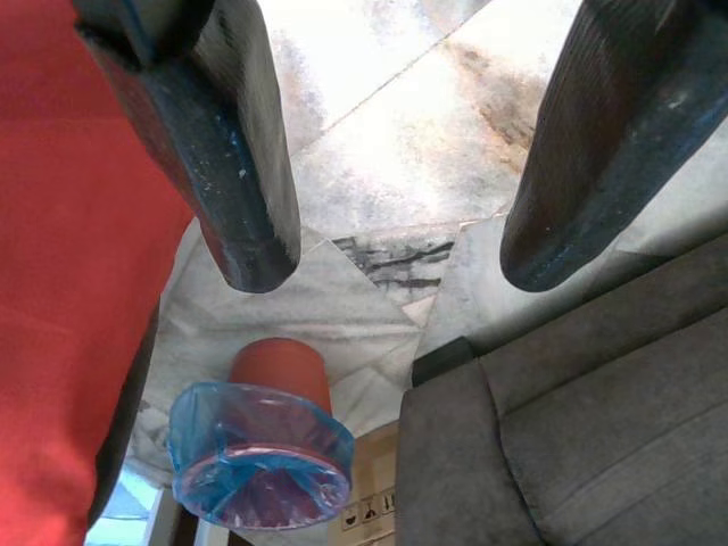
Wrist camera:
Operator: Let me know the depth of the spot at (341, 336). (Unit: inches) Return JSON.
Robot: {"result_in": 35.1}
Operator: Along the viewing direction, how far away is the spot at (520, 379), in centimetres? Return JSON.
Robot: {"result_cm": 74.4}
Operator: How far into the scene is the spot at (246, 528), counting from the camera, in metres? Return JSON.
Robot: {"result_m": 0.799}
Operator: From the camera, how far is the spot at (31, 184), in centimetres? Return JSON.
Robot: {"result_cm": 29.4}
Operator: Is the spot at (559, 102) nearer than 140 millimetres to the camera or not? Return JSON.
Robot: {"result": true}
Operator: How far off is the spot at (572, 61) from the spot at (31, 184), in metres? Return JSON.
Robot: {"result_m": 0.339}
